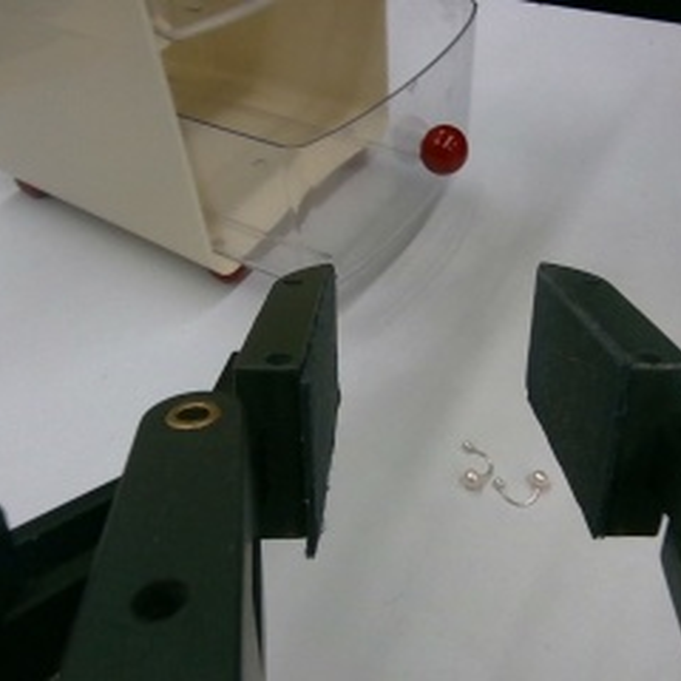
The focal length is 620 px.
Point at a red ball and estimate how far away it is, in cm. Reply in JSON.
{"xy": [444, 143], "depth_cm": 21.3}
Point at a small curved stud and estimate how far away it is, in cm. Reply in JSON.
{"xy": [540, 483], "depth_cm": 19.1}
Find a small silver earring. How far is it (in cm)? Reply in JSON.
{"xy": [472, 478], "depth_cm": 19.3}
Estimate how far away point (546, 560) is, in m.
0.175
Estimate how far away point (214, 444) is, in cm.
6.9
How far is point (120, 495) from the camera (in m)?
0.062
